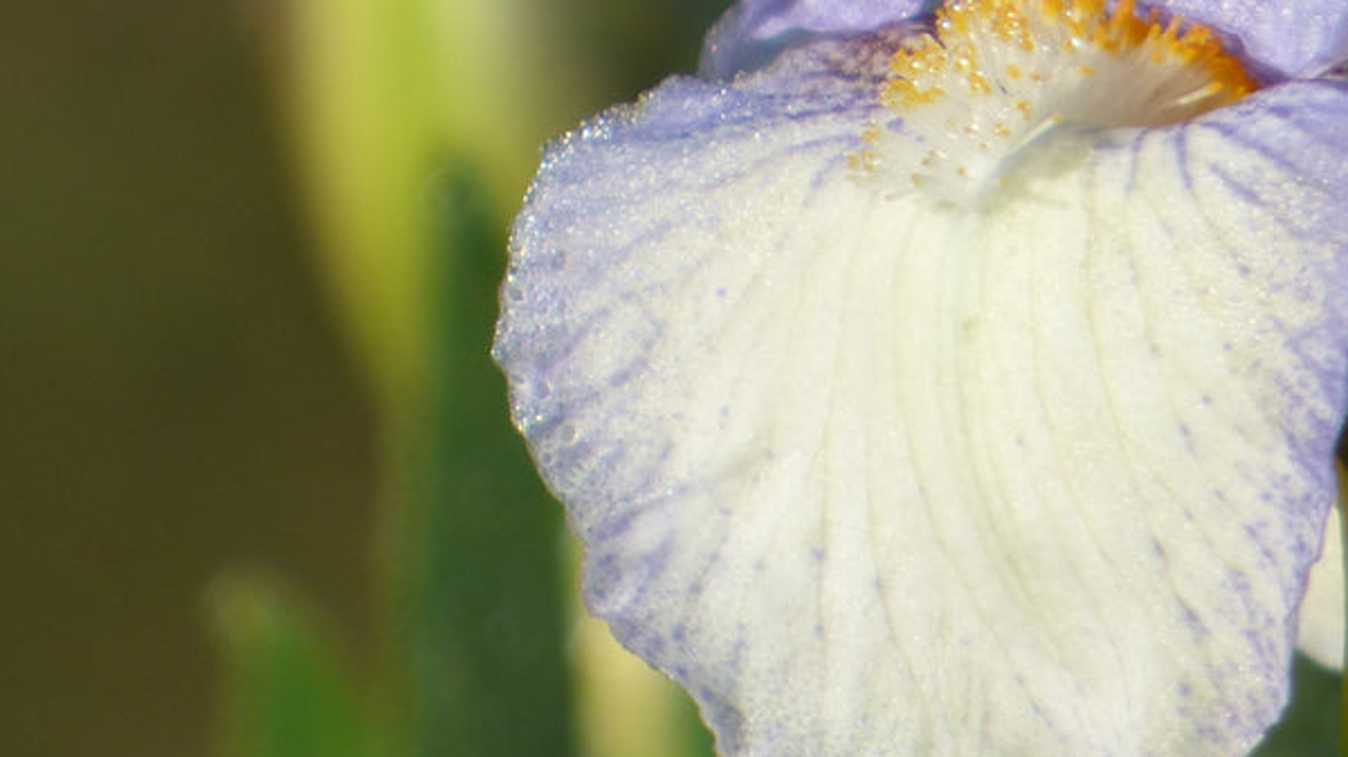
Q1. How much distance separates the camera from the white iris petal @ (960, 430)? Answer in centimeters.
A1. Its depth is about 15.8 cm.

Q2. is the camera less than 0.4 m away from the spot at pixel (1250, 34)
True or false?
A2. True.

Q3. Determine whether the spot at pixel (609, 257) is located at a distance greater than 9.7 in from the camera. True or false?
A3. False.

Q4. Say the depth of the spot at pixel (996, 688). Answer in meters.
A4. 0.158 m from the camera.

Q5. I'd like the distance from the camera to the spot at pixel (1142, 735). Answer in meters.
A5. I'd estimate 0.157 m.

